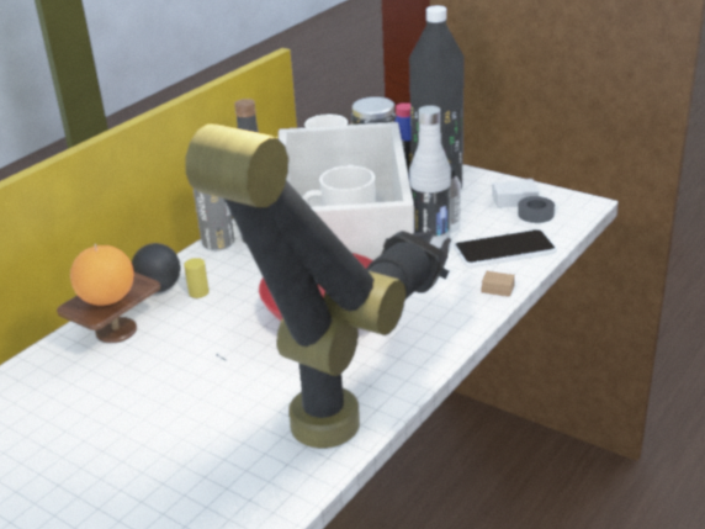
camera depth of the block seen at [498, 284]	4.4 ft
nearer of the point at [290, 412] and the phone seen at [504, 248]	The point at [290, 412]
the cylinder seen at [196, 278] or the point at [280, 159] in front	The point at [280, 159]
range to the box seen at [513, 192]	5.1 ft
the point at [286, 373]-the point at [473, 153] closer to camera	The point at [286, 373]
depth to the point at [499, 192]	5.2 ft
